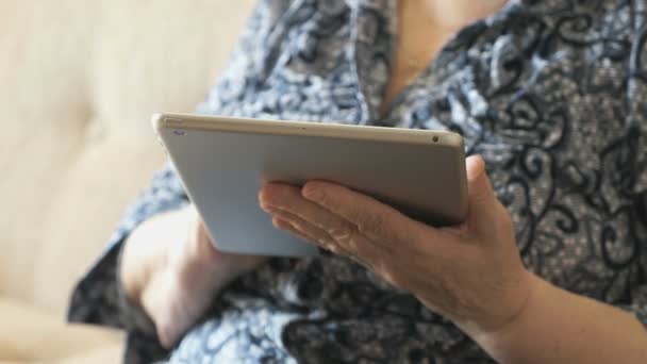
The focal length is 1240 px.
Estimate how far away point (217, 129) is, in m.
0.680
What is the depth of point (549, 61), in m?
0.857
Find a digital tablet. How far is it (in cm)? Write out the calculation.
Pixel: (301, 159)
Opposite edges: (176, 167), (465, 174)
Span in pixels = √((465 − 176)² + (174 − 167)²) = 289 px
Real span ≈ 16.2 cm
Distance = focal length × real span / span in pixels = 1240 × 16.2 / 289 = 69.5 cm
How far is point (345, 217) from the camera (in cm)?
70.5
